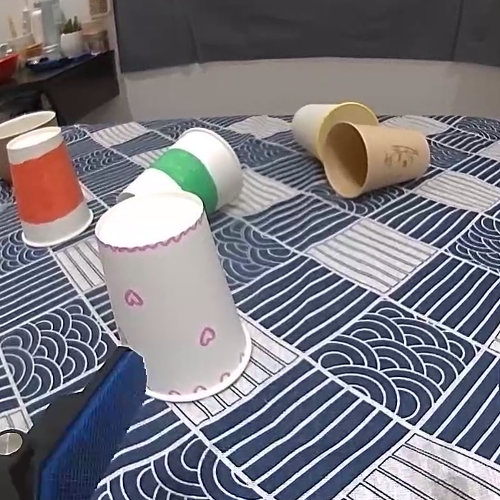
### How wide is the brown cup @ (x=379, y=166) from the gripper's point of view? Use meters. Digits only.
0.057

### Tell me the actual length of the brown cup @ (x=379, y=166). Use meters. Digits only.
0.101

### If I'm looking through this camera, how far away is the brown cup @ (x=379, y=166)? Use meters. Digits only.
0.378

### Give the depth of the orange cup @ (x=53, y=211) relative to the camera. Use meters. Digits only.
0.328

